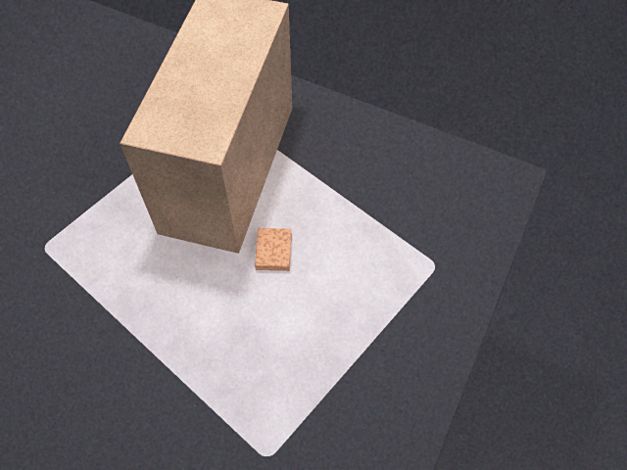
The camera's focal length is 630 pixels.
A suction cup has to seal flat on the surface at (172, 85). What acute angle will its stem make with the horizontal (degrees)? Around 90°
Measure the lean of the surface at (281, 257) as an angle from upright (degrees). Around 90°
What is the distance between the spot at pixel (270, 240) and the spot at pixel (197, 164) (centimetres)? Around 16.9 centimeters
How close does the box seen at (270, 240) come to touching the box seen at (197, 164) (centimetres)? Around 1.4 centimeters
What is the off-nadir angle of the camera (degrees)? Around 30°
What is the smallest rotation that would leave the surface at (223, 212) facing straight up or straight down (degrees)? Around 90°
